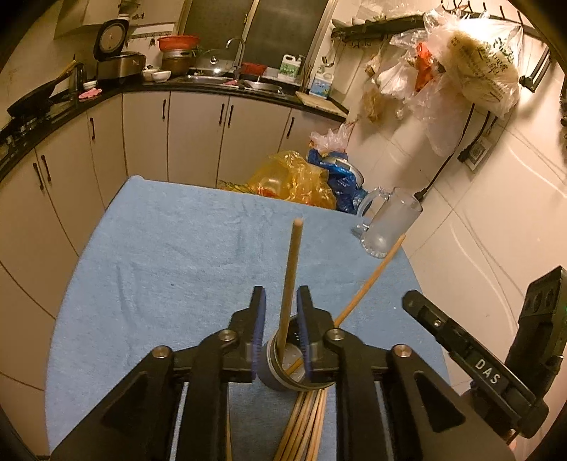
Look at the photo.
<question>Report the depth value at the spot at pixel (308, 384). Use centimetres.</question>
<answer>17.2 cm.</answer>
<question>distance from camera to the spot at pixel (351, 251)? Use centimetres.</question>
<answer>45.1 cm.</answer>
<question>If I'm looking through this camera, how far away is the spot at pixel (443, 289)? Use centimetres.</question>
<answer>48.2 cm.</answer>
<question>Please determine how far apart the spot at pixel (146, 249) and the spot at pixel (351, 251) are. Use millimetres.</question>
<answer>398 mm.</answer>
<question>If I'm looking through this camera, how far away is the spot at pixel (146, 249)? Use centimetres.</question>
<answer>30.8 cm.</answer>
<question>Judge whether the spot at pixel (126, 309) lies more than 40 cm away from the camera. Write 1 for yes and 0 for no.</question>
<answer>0</answer>
